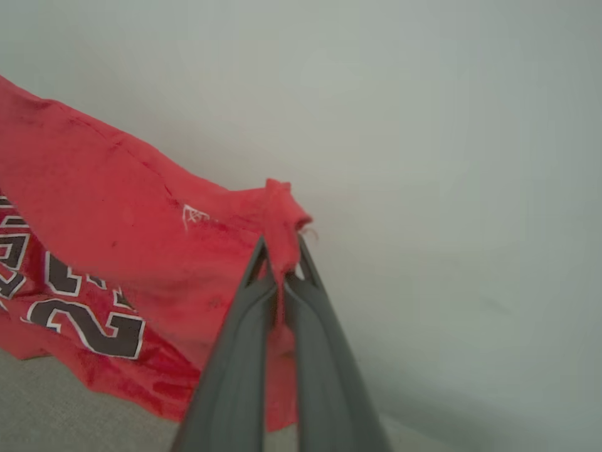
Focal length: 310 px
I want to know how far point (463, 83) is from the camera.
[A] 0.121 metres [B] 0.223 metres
[B]
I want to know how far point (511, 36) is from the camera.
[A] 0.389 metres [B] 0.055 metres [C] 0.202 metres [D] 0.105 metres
[C]
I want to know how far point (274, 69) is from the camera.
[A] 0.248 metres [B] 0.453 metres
[A]
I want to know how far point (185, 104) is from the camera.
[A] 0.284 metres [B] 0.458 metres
[A]
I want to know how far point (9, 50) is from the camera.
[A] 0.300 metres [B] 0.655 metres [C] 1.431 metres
[A]
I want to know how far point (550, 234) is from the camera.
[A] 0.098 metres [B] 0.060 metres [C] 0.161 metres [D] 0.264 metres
[D]
